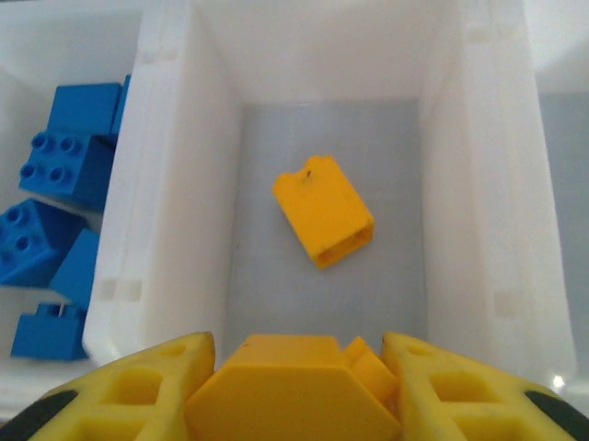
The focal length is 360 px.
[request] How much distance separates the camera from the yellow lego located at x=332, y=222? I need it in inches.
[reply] ~6.1 inches
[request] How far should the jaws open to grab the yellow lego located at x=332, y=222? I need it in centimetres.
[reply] ~3.1 centimetres
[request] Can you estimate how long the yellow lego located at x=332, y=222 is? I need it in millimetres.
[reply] ~47 millimetres
